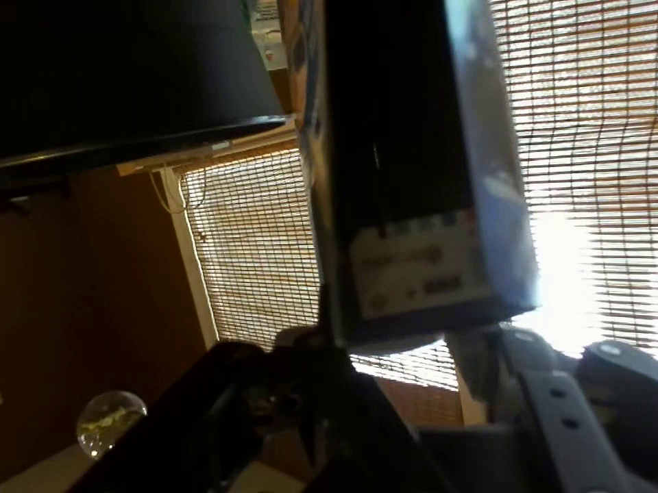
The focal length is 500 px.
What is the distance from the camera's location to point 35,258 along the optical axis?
8.828 ft

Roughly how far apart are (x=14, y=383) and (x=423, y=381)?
91.75 inches

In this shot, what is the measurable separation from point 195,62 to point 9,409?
305.1cm

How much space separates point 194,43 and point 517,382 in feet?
0.814

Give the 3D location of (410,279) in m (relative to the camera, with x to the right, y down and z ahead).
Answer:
(0.016, 0.007, 0.102)

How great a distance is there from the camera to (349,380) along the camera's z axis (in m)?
0.102

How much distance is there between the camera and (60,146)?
233 millimetres

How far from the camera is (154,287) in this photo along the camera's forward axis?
2591 mm

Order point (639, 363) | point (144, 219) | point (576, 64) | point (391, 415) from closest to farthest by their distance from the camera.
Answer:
point (391, 415), point (639, 363), point (576, 64), point (144, 219)

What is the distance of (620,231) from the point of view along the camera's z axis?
108.3cm

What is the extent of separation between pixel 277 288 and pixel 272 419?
1778mm

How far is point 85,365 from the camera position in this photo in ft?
9.508

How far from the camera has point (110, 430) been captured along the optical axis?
0.887m

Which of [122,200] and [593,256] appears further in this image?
[122,200]

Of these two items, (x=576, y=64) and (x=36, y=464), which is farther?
(x=36, y=464)

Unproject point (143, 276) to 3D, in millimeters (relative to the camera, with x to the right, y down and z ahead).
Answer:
(-986, 162, 2627)

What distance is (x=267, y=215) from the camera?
1.780 metres

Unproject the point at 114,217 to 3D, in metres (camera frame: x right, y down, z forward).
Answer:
(-1.132, -0.154, 2.607)

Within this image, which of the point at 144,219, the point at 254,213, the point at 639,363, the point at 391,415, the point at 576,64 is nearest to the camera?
the point at 391,415

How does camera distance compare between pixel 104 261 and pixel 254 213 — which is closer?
pixel 254 213

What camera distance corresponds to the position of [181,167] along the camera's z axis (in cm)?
200.2

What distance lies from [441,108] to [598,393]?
0.075m

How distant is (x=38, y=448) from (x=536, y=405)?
3.319 metres
